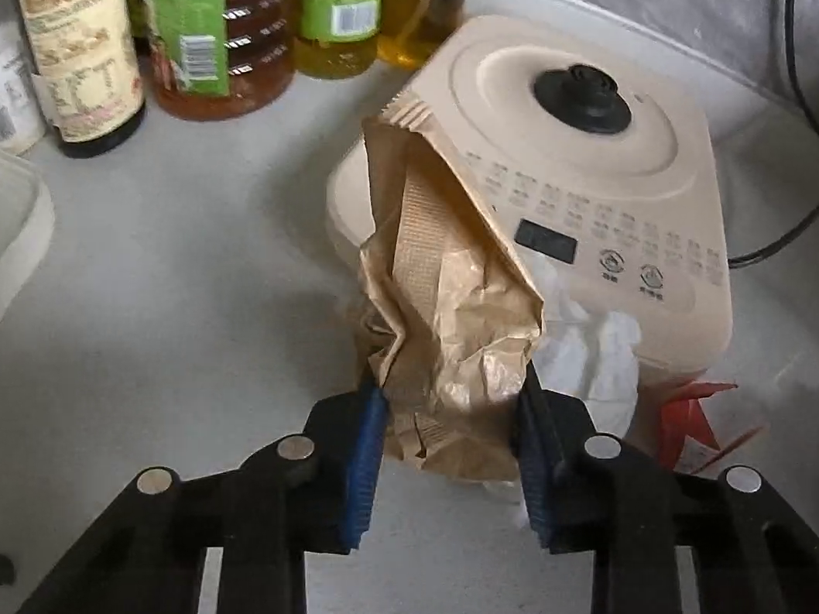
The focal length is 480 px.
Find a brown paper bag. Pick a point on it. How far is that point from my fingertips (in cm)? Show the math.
Where the fingertips would meet: at (443, 365), depth ≈ 13.1 cm
Brown paper bag: at (456, 307), depth ≈ 9.8 cm
Forward = object depth − fingertip depth = 9.8 − 13.1 = -3.3 cm
Right of the fingertips ≈ 0.3 cm
Down from the fingertips ≈ -2.1 cm
Straight-line distance = √(forward² + right² + down²) = √((-3.3)² + 0.3² + (-2.1)²) = 3.9 cm
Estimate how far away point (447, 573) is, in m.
0.120
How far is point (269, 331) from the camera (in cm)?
16.2
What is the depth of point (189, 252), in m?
0.175
